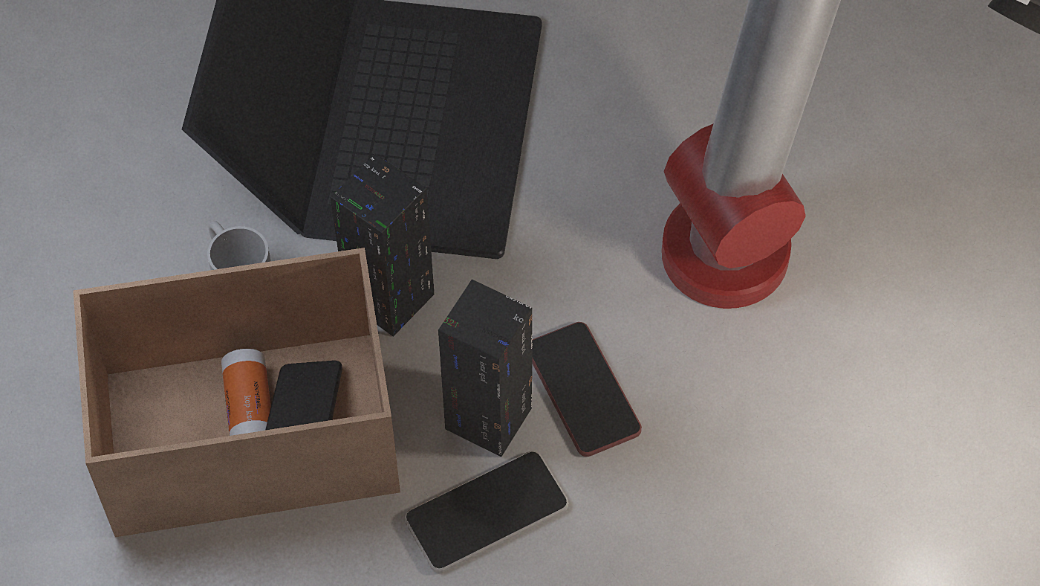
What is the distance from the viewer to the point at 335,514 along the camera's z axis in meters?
2.194

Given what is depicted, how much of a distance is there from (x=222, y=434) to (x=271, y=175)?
298 mm

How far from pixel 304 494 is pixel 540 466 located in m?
0.249

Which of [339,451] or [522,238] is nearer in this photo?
[339,451]

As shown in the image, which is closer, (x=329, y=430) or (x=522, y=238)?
(x=329, y=430)

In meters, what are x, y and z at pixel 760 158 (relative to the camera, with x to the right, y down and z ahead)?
(0.245, -0.137, 2.136)

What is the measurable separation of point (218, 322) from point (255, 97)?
0.269 meters

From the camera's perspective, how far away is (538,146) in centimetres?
243.9

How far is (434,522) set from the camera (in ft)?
7.153

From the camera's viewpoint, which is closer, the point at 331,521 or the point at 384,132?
the point at 331,521

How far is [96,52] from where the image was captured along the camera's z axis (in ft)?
8.244

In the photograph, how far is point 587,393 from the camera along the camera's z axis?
2.259m

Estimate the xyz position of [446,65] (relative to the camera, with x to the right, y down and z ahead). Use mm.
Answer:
(-87, -269, 2484)

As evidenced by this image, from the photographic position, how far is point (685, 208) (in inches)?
88.90

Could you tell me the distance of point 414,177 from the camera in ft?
7.877

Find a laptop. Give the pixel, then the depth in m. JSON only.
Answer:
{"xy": [365, 98], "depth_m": 2.461}

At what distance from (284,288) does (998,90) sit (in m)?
0.893

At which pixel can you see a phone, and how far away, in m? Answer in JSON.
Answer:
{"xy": [584, 390], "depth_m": 2.261}

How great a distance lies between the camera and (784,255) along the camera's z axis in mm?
2318
